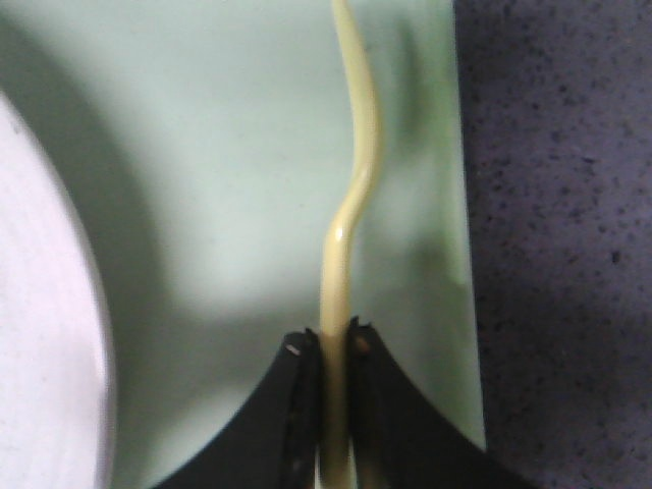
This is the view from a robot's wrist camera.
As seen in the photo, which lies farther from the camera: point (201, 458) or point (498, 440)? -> point (498, 440)
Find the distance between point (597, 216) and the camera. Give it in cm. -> 14.2 centimeters
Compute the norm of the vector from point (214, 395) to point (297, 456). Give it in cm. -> 7.9 centimeters
